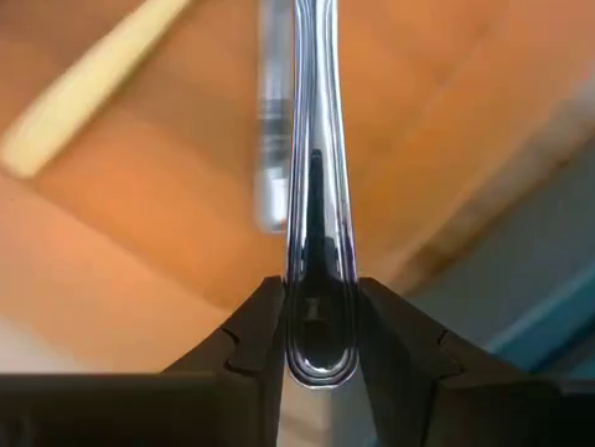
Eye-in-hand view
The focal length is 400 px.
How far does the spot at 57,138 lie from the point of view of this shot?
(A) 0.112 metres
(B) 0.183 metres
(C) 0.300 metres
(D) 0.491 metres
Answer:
(B)
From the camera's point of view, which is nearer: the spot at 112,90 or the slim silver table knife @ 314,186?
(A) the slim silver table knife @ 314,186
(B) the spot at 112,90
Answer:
(A)
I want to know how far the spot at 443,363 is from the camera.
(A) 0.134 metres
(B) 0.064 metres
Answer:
(B)
